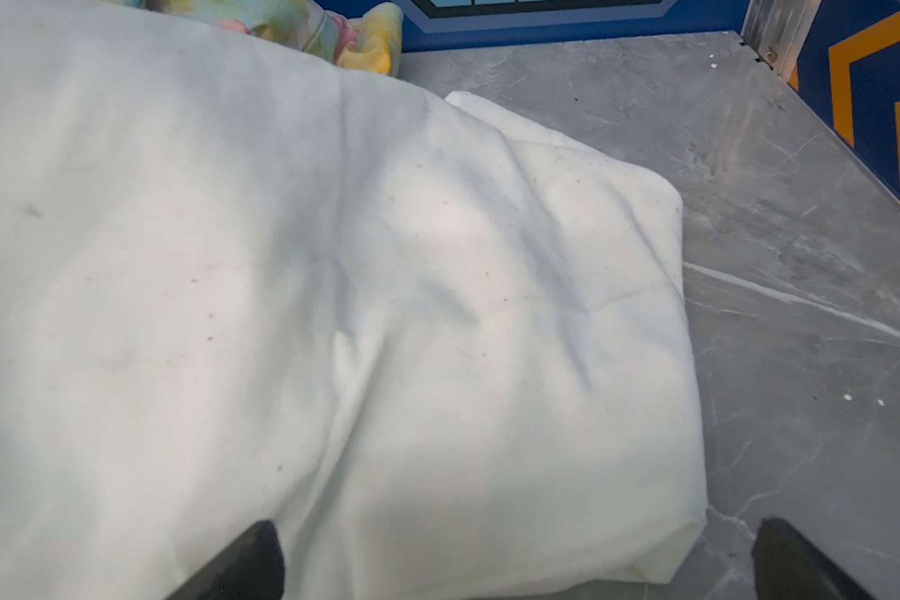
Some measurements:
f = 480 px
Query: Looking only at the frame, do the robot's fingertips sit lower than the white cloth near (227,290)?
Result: Yes.
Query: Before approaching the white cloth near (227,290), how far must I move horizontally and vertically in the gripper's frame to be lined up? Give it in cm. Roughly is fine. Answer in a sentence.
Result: The gripper should go 7 cm to the left and 3 cm up.
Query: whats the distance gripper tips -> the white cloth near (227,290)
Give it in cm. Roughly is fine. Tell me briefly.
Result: approx 9 cm
